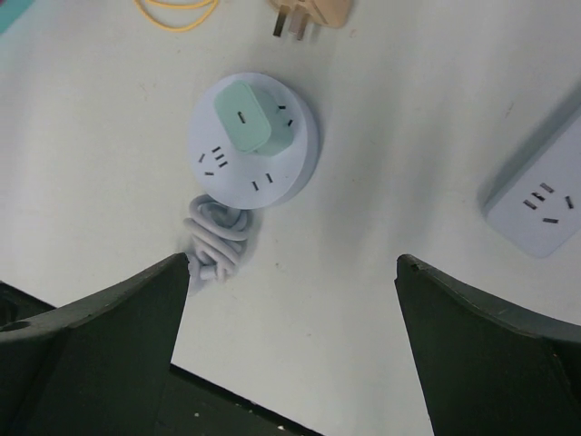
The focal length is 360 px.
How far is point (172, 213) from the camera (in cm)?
32.8
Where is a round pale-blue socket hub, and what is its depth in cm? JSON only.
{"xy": [263, 173], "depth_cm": 26.0}
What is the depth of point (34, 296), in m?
0.411
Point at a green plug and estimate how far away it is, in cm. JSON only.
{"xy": [242, 118], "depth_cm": 21.5}
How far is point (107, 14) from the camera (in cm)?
32.3
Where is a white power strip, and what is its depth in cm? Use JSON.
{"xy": [539, 195], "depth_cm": 20.5}
